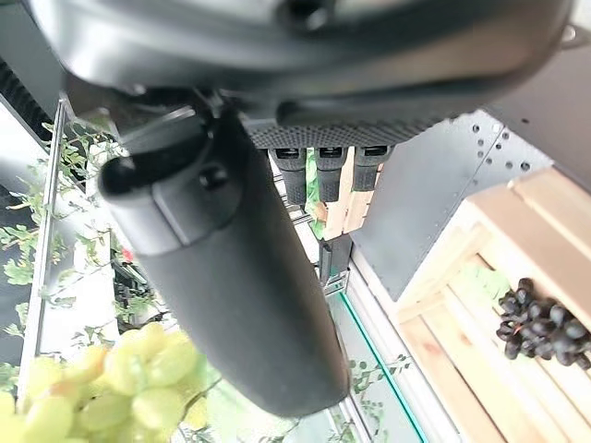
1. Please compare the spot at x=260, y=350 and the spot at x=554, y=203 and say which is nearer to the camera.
The spot at x=260, y=350.
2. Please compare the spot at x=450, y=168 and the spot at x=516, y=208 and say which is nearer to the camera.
The spot at x=516, y=208.
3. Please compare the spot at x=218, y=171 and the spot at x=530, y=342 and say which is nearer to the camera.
The spot at x=218, y=171.
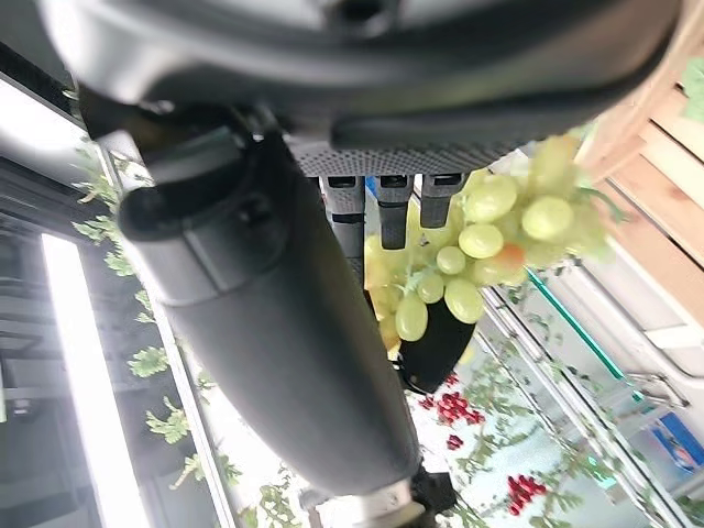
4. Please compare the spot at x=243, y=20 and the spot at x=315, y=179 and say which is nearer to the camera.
The spot at x=243, y=20.
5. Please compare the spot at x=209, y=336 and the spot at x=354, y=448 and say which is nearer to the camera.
The spot at x=209, y=336.
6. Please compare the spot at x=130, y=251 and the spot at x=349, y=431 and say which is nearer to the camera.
The spot at x=130, y=251.
